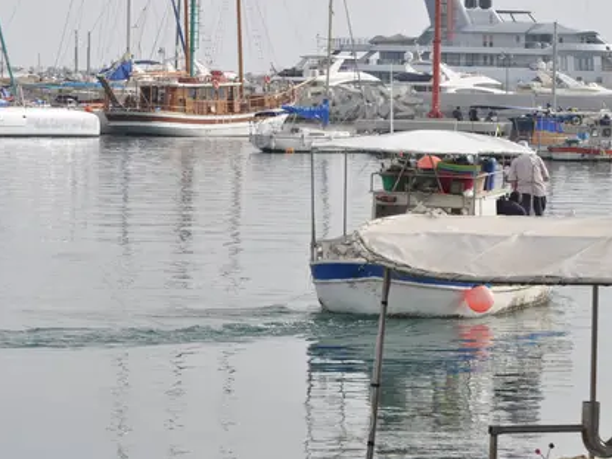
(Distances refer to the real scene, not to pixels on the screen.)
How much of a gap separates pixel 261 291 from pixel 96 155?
51039 mm

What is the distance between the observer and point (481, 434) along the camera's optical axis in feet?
54.5

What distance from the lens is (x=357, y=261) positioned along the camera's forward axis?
2270cm

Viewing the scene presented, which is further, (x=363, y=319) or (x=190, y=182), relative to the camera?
(x=190, y=182)

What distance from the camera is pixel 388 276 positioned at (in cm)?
1127

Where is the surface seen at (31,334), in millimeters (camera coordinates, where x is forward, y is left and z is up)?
(22558, 3425, -1307)

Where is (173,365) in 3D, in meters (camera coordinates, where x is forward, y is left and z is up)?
(20.39, 1.50, -1.53)

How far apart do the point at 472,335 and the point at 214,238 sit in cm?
1550

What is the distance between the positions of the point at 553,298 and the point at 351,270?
486 centimetres

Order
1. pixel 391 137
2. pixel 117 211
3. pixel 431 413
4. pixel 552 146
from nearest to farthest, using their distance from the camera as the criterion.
pixel 431 413 < pixel 391 137 < pixel 117 211 < pixel 552 146

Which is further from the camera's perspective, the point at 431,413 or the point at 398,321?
the point at 398,321

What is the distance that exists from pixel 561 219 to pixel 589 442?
1.51 metres

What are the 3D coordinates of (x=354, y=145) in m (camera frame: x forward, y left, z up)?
(22.18, -0.60, 1.03)

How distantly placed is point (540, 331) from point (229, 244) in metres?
13.3

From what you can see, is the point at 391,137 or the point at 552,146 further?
the point at 552,146

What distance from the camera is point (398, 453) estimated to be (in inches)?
619

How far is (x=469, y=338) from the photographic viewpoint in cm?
2199

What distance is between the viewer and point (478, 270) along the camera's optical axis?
34.7 feet

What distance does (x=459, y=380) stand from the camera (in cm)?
1940

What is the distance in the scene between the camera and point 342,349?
21.3 m

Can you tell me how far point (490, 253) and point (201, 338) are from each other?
12068 millimetres

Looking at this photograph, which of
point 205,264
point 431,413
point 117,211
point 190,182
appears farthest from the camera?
point 190,182

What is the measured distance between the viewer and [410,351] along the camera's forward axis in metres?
21.0
